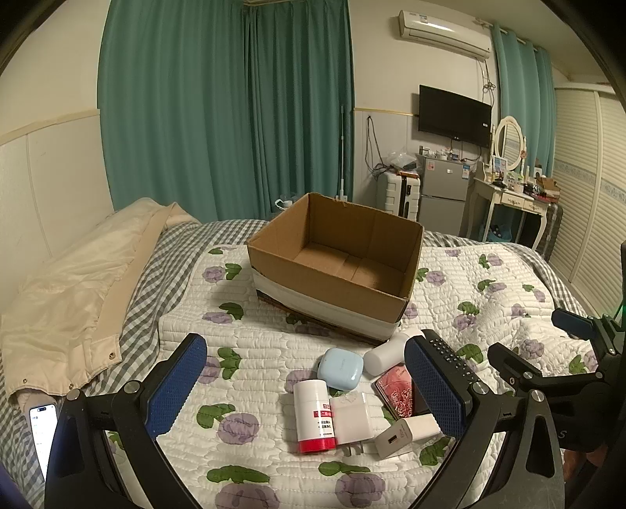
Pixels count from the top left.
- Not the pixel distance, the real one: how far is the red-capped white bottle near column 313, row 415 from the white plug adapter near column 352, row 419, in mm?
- approximately 43 mm
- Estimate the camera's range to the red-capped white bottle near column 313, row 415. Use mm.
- approximately 198 mm
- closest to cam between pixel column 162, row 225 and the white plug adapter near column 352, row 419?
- the white plug adapter near column 352, row 419
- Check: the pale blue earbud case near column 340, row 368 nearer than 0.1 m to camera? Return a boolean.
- false
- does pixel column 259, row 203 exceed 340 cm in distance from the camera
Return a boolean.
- false
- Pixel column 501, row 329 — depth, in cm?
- approximately 27.2 cm
